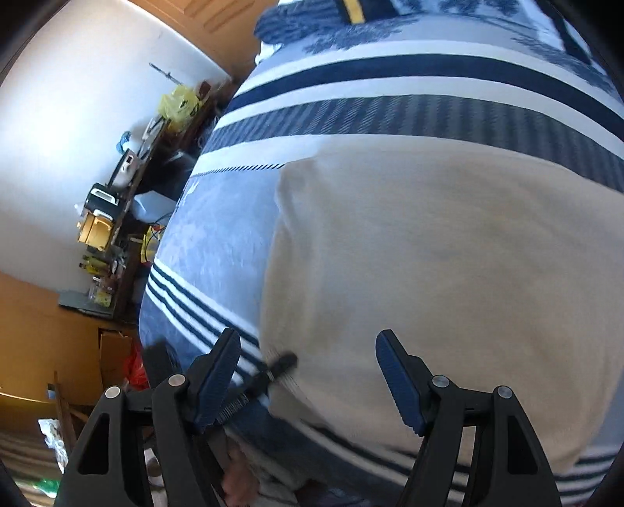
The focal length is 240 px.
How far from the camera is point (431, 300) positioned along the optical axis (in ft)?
0.646

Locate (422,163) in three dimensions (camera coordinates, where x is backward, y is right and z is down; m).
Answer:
(-0.240, 0.135, -0.125)

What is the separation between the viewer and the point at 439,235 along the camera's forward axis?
21.0 centimetres

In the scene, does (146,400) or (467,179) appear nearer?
(146,400)

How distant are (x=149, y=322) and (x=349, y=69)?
2.342ft

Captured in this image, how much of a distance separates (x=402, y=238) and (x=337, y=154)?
0.162 metres

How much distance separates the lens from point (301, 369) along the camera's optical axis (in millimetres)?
247

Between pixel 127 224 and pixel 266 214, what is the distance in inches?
47.73

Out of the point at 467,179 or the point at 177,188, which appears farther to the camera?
the point at 177,188

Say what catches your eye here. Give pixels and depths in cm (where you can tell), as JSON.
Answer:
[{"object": "wooden door", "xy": [218, 23]}, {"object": "cluttered shelf", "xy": [116, 203], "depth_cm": 92.9}]

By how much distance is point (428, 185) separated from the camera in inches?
9.04

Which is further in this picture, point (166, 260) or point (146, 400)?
point (166, 260)

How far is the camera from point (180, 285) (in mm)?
422

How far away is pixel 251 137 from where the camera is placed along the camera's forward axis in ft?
1.481

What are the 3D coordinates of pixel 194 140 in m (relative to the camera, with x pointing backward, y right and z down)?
(-1.265, -0.732, -0.830)

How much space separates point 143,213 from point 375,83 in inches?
50.17

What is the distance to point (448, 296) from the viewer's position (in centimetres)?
19.0

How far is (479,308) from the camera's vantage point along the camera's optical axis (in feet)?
0.561
